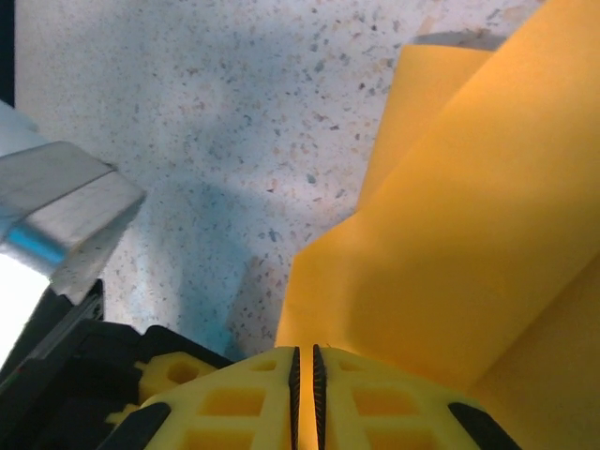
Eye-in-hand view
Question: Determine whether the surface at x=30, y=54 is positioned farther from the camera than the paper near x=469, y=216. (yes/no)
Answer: Yes

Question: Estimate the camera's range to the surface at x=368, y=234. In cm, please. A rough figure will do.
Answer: Close to 10 centimetres.

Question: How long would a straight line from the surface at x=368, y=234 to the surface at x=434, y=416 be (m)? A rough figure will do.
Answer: About 0.05 metres.

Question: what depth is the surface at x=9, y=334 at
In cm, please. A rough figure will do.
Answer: I'd say 8 centimetres.

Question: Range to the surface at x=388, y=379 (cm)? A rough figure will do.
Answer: Around 7 centimetres.

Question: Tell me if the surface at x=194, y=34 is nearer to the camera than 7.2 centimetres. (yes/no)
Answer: No

